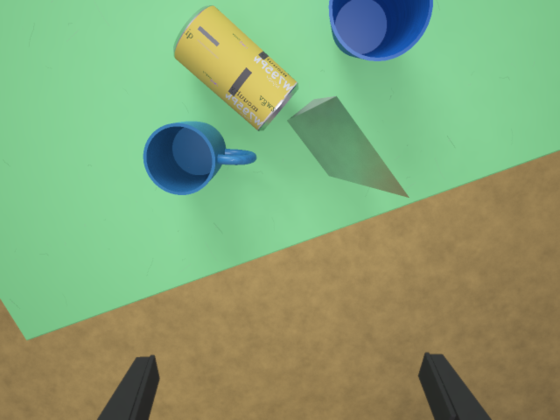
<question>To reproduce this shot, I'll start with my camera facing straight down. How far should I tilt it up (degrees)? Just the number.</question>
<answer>15</answer>
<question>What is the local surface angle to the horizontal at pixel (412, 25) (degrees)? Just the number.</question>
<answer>82</answer>
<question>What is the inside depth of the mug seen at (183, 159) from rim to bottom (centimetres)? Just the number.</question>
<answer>8.3</answer>
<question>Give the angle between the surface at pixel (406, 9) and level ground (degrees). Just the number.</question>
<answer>82</answer>
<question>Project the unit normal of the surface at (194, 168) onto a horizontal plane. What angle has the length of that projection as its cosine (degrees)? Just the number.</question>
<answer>90</answer>
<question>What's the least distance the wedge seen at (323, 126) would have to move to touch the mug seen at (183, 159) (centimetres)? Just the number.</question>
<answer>5.4</answer>
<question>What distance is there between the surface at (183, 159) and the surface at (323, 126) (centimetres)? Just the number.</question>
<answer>20.5</answer>
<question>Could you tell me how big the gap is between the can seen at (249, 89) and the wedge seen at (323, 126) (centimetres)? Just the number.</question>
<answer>1.3</answer>
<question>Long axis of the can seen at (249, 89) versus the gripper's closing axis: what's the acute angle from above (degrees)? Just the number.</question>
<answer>40</answer>
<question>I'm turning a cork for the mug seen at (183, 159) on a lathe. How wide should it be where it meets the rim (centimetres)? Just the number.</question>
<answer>6.5</answer>
